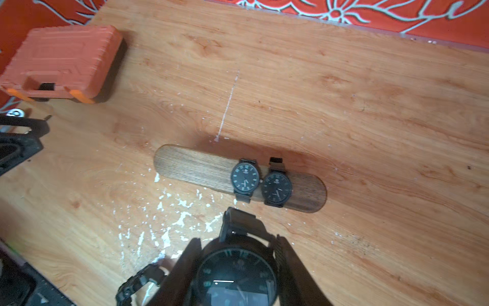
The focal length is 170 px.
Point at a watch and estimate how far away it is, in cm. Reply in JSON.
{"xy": [275, 185], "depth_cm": 22.5}
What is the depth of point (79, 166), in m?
0.376
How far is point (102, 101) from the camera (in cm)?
42.9
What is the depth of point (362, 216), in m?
0.281
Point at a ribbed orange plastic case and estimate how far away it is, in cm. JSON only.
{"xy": [62, 61], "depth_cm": 40.9}
